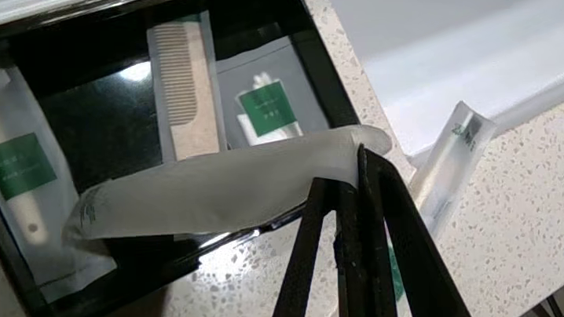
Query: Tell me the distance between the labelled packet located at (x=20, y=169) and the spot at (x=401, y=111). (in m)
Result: About 0.355 m apart.
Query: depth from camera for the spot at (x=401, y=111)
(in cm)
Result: Estimated at 51.5 cm.
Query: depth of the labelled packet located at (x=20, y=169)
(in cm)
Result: The camera is 27.7 cm from the labelled packet located at (x=20, y=169).
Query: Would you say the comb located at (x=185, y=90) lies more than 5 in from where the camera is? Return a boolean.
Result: true
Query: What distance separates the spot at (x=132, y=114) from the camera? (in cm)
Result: About 30.7 cm.
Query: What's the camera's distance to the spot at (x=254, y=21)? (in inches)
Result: Maybe 13.4 in.
